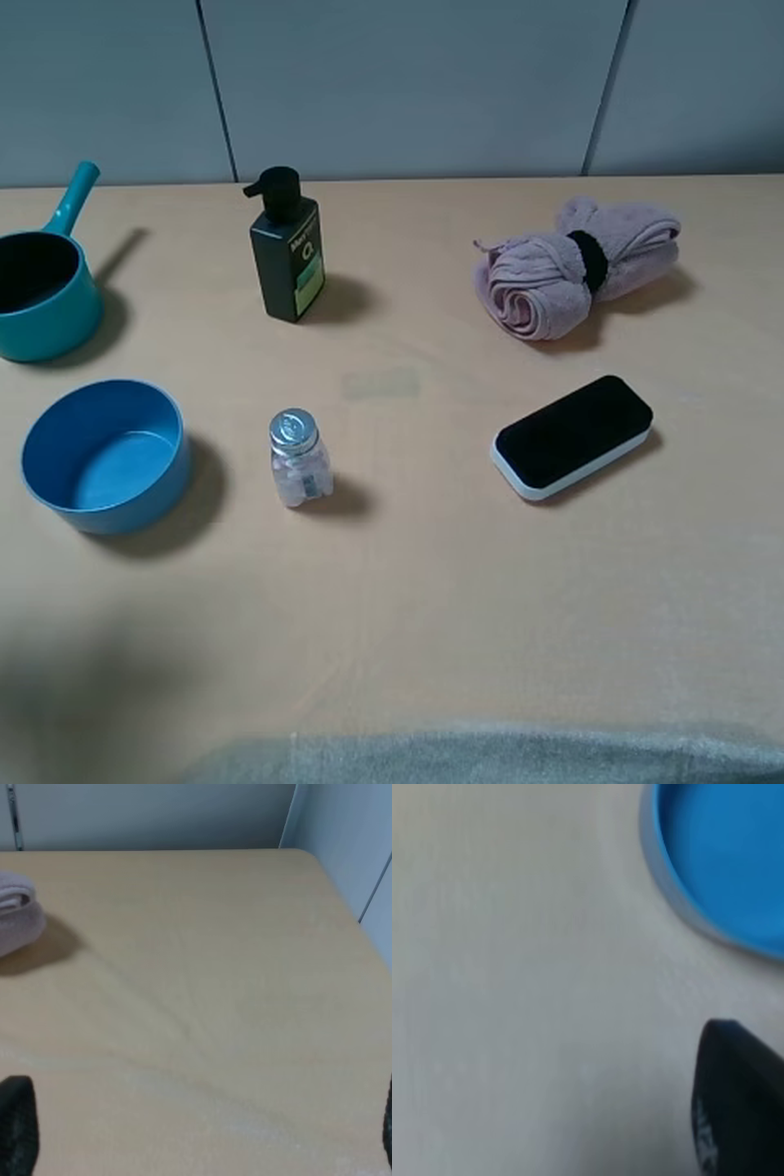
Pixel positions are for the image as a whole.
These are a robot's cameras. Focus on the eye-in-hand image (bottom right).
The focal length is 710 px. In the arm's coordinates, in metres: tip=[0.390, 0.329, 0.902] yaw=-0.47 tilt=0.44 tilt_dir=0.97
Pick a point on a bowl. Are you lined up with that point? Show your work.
Bowl: at (768, 802)
Spot straight below the gripper: (493, 982)
Offset right in the image ≈ 0.120 m
Offset up in the image ≈ 0.078 m
Image right, in the arm's axes = (cos(yaw), sin(yaw)) = (cos(-0.47), sin(-0.47)) = (0.892, -0.453)
Image up, in the arm's axes = (-sin(yaw), cos(yaw)) = (0.453, 0.892)
Move = offset right · image right + offset up · image up = 0.120 · (0.892, -0.453) + 0.078 · (0.453, 0.892) = (0.142, 0.015) m
Target = tip + move = (0.390, 0.329) + (0.142, 0.015) = (0.532, 0.344) m
Length of the move = √(0.142² + 0.015²) = 0.143 m
Lined up (within 0.02 m)? 0.143 ≥ 0.02, so no
